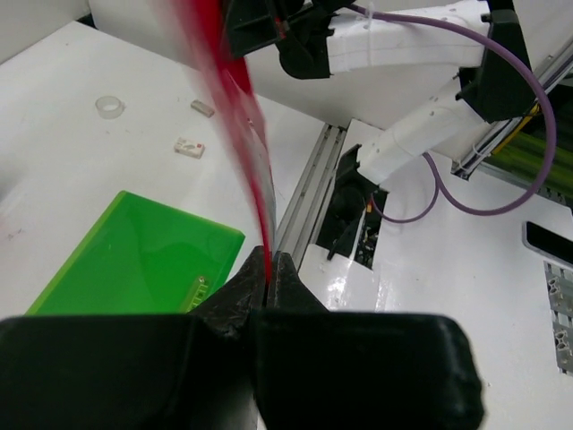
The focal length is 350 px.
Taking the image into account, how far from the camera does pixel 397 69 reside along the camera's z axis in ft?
2.50

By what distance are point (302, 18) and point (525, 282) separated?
688 millimetres

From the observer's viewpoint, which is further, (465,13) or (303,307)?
(465,13)

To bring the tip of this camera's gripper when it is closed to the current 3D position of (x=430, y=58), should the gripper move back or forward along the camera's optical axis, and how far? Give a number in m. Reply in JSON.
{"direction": "forward", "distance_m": 0.259}

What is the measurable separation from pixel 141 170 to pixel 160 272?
222mm

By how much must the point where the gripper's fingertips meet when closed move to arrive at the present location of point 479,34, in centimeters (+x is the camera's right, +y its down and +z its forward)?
(21.0, -21.1, 21.9)

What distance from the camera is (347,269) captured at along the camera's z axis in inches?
25.59

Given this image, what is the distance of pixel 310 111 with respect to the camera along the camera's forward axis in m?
0.92

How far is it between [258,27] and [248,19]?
1.3cm

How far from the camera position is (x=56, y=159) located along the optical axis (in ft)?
2.14

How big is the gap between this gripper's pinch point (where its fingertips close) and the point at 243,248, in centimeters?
49.1

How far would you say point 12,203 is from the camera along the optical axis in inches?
23.17

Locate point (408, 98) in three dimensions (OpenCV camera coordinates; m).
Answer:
(0.280, -0.275, 0.802)

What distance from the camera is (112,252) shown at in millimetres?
577

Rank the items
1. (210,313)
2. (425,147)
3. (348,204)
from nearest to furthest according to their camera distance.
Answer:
(210,313)
(425,147)
(348,204)

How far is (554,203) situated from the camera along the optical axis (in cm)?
89.2

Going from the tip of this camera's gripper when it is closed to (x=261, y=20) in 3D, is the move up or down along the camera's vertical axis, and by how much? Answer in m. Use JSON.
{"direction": "up", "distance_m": 0.204}

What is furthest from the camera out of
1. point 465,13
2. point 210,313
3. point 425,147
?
point 425,147

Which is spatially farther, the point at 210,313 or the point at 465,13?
the point at 465,13

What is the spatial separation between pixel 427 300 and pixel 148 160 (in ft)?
1.98

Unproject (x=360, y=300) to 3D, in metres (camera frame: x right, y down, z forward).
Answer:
(0.130, 0.146, 0.621)

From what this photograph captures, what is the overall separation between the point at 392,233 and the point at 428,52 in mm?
395

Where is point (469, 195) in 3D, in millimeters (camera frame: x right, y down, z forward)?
(439, -54, 838)

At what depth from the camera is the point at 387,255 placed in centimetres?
69.2

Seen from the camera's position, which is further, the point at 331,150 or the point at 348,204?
the point at 331,150

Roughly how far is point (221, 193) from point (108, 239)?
8.55 inches

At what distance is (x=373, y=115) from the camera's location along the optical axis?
867 mm
